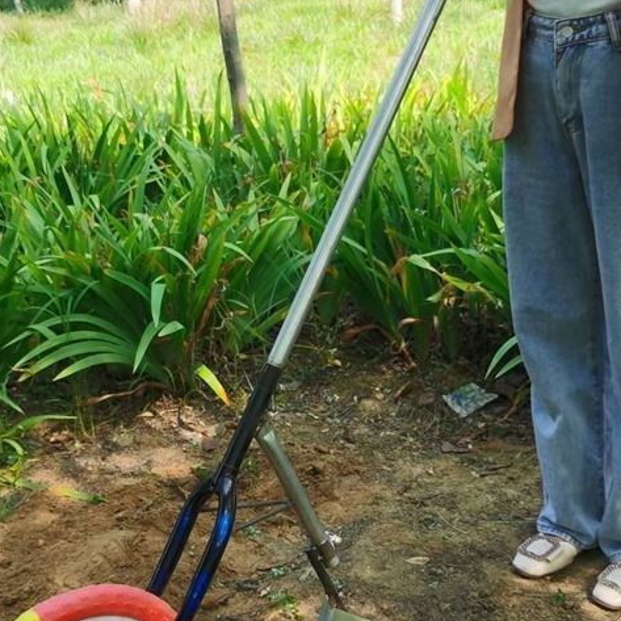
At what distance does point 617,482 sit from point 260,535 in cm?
86

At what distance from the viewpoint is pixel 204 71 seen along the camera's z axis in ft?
24.7

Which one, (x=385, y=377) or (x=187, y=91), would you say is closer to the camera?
(x=385, y=377)

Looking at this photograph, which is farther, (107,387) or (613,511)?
(107,387)

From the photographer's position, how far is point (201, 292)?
2.98 m

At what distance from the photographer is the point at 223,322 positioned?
3.11m

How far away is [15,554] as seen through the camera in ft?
7.94

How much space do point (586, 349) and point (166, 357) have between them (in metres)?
1.31

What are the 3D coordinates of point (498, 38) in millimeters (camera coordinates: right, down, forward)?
(1433, -2070, 7955)

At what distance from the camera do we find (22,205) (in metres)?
3.38

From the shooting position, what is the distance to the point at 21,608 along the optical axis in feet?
7.33

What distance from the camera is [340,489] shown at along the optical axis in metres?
2.68

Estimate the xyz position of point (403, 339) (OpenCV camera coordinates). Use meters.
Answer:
(0.29, 0.09, 3.20)

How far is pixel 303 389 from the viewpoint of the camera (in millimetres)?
3182

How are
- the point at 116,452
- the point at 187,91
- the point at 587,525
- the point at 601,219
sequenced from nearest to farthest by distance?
the point at 601,219 → the point at 587,525 → the point at 116,452 → the point at 187,91

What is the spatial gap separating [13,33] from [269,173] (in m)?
9.70

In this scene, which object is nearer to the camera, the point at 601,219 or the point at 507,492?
the point at 601,219

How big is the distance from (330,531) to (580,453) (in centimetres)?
64

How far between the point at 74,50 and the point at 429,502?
904 cm

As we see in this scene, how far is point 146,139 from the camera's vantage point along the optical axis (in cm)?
409

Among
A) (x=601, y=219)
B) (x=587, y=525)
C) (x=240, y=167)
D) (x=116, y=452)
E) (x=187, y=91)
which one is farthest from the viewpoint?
(x=187, y=91)

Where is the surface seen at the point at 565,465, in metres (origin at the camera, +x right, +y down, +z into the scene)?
(0.56, 0.34, 2.26)

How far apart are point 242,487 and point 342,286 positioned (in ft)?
2.72
